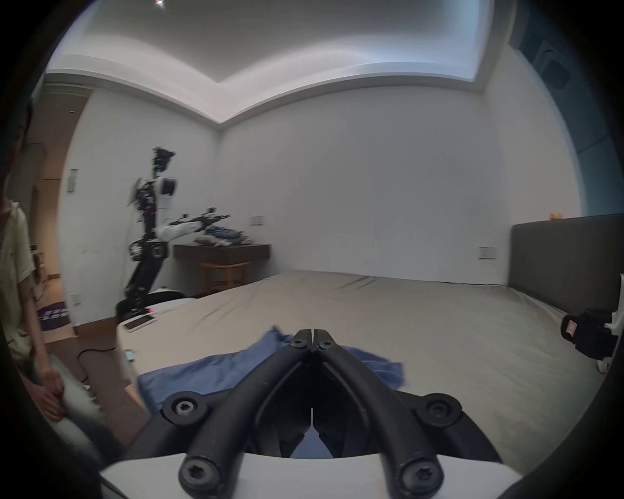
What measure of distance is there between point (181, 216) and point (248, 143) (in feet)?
3.810

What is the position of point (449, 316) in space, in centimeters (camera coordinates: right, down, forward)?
(60.9, 29.4, 64.1)

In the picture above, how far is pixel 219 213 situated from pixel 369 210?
5.749 ft

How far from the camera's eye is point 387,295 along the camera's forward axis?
994 mm

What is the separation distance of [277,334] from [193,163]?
229.5cm

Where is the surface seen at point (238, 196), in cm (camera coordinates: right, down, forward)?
(-85.7, -62.8, 196.7)

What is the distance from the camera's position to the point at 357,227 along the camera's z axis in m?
1.492

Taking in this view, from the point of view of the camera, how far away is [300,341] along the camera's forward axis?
0.301ft

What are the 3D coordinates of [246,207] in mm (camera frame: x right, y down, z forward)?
(-723, -479, 1925)

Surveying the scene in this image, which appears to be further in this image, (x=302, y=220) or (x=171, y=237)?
(x=302, y=220)

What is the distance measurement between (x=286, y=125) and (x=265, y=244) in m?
1.300

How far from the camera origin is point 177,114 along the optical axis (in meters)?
1.415

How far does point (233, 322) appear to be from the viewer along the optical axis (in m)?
0.641

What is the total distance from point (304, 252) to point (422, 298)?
3.566 ft

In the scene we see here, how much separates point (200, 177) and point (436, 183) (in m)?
2.530

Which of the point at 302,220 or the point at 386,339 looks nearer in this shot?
the point at 386,339

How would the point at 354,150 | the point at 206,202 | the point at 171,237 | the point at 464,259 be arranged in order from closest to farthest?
the point at 171,237 → the point at 464,259 → the point at 354,150 → the point at 206,202

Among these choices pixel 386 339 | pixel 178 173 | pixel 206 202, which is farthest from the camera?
pixel 206 202

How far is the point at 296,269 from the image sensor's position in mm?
1734

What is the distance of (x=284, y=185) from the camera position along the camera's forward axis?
5.660 ft

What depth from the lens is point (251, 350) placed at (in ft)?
1.416

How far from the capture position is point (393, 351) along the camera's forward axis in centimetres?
46.5

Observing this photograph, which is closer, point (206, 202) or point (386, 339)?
point (386, 339)
